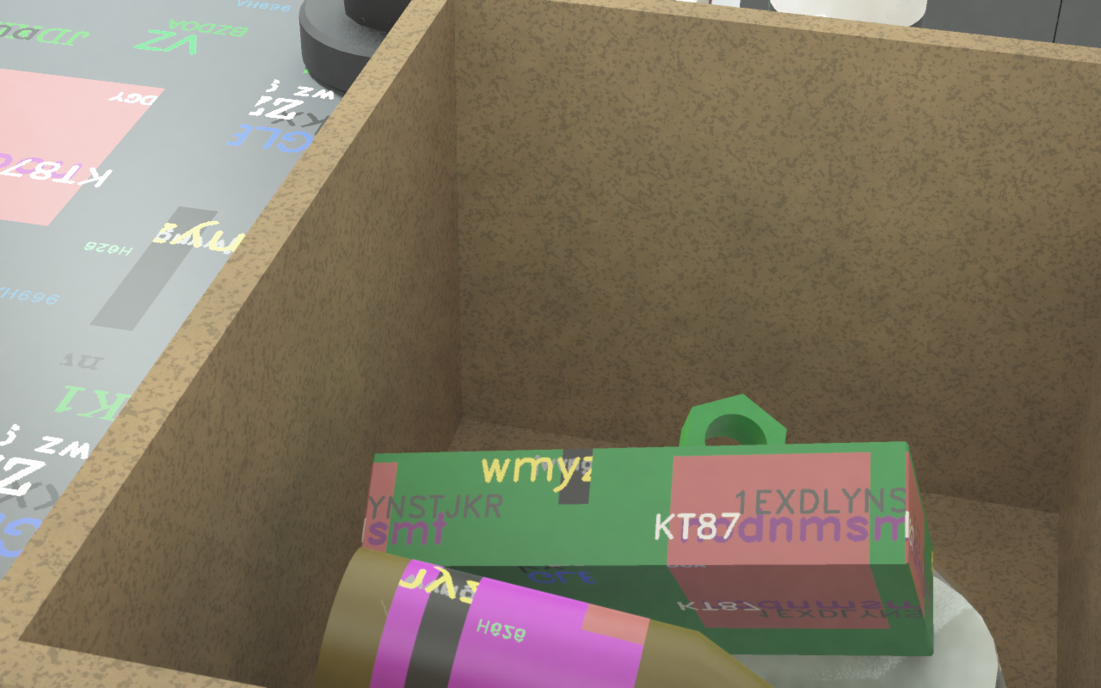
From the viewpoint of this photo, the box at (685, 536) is 53.1 cm away.
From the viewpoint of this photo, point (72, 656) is 41.7 cm away.
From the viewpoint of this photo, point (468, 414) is 84.1 cm away.
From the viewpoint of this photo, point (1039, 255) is 72.4 cm away.
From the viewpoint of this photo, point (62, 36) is 117.1 cm away.
